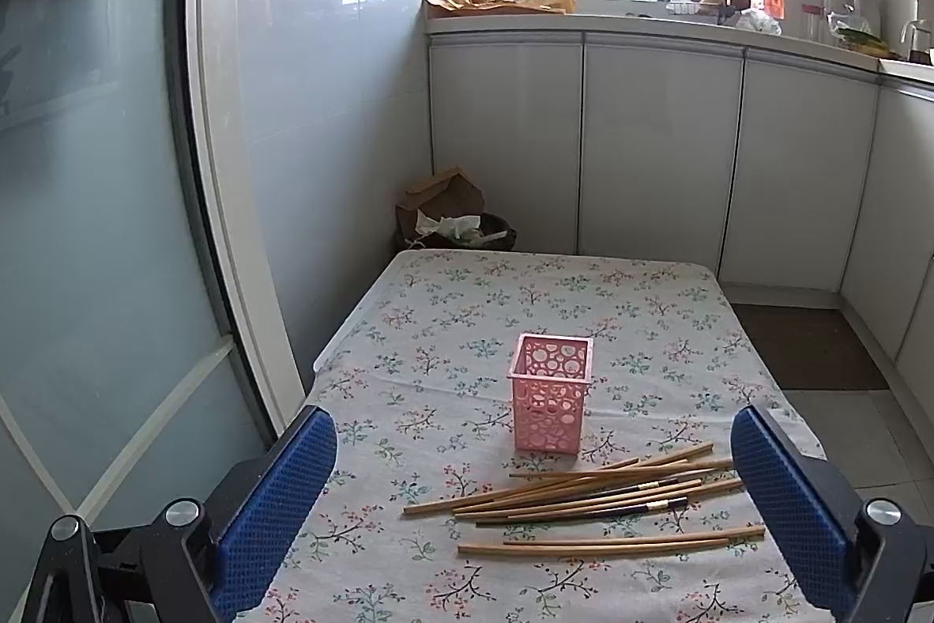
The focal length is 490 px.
Before I do anything, I need to know how wide the pink perforated holder is. Reply in plain English. Looks like 0.062 m.
If you measured the pink perforated holder with a tape, what would you get along its longest side? Reply in plain English. 0.111 m.
Checking: how far is the cardboard box from my camera right now? Reply in plain English. Roughly 1.095 m.
